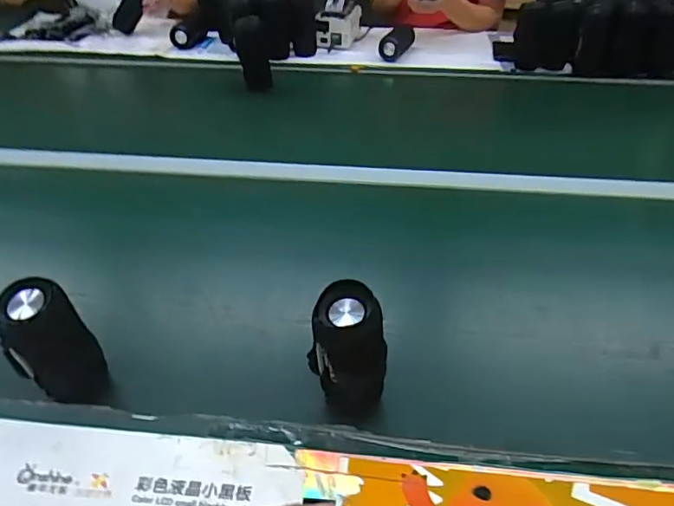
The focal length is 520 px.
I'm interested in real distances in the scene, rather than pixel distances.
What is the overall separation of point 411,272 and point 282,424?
55.6 cm

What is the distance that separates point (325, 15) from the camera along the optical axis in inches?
57.82

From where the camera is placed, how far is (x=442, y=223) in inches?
39.73

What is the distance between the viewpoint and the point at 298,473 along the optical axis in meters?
0.497

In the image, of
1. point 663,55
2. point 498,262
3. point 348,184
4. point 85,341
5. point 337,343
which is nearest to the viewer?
point 337,343

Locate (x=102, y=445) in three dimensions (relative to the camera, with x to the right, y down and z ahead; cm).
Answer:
(-23.1, 19.0, 51.6)

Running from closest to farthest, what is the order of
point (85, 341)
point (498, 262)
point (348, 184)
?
point (85, 341)
point (498, 262)
point (348, 184)

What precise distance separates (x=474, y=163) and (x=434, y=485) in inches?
52.78

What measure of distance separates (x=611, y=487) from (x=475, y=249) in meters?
0.541

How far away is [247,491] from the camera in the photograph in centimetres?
48.4

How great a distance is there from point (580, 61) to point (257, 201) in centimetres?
89.5

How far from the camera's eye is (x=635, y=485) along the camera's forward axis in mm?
485

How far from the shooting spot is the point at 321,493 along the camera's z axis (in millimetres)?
481

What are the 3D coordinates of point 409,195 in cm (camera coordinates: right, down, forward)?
(14.2, -11.3, 102.9)

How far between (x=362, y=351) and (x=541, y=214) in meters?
0.552

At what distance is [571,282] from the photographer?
0.866 m

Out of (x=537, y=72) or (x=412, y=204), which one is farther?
(x=537, y=72)

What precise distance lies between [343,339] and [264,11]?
1.137 meters

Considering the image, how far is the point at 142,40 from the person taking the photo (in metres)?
1.634

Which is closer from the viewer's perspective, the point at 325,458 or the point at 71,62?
the point at 325,458

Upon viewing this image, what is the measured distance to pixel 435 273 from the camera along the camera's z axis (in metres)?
1.012

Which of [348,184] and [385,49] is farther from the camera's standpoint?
[385,49]

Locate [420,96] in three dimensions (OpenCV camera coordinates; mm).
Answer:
(253, -472, 1583)
